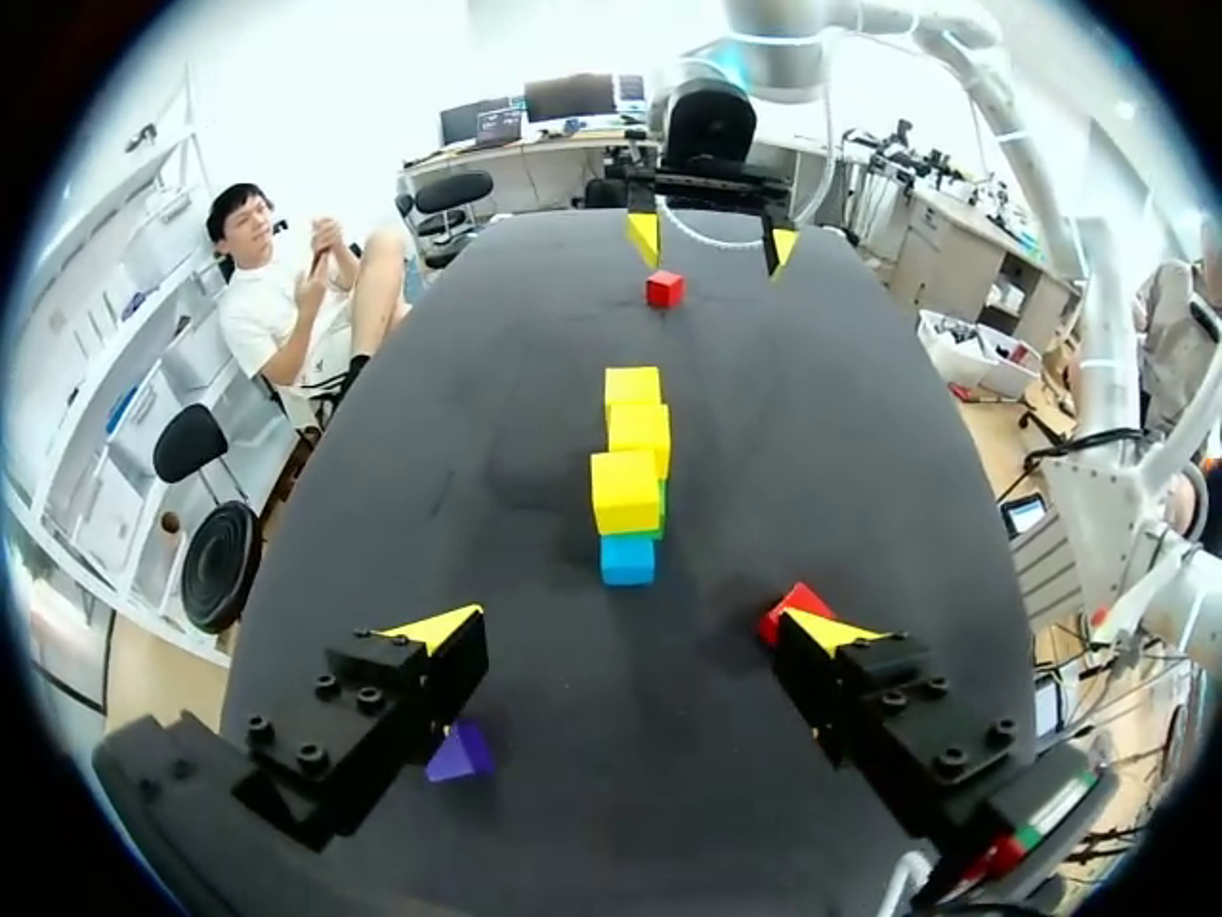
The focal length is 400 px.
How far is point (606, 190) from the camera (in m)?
1.83
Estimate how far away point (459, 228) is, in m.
1.30
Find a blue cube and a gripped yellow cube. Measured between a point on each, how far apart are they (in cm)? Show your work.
Blue cube: at (625, 562), depth ≈ 22.4 cm
Gripped yellow cube: at (631, 383), depth ≈ 22.4 cm
Offset in the image plane ≈ 10.2 cm
Depth offset = 22.4 - 22.4 = 0.0 cm
Straight-line distance = √(offset in the image plane² + depth offset²) = √(10.2² + 0.0²) = 10.2 cm
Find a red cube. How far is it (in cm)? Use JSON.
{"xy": [663, 287], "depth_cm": 40.8}
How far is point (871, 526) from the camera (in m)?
0.26
